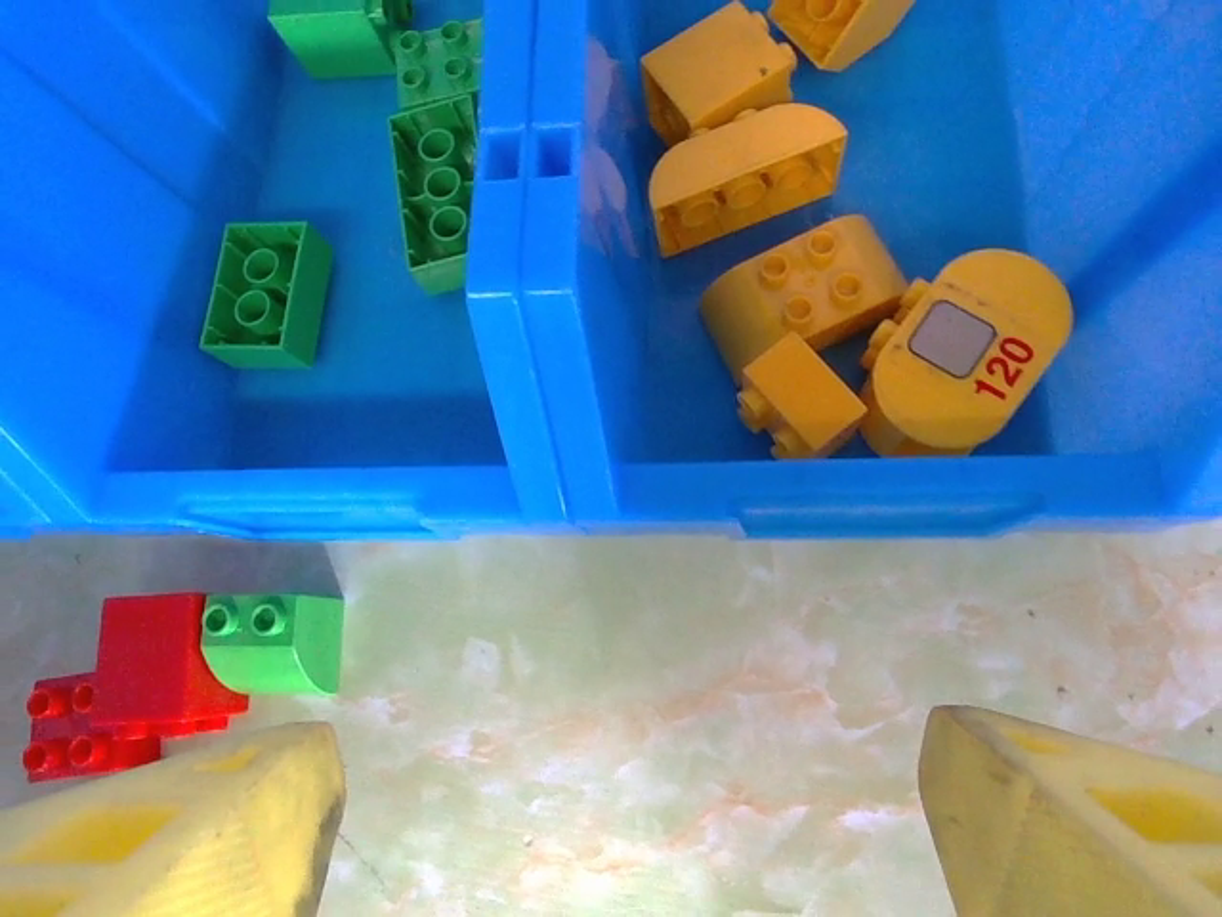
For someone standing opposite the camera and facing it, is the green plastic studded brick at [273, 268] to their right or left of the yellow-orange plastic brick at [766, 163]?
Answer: right
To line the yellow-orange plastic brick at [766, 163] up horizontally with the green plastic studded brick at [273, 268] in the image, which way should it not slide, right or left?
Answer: right
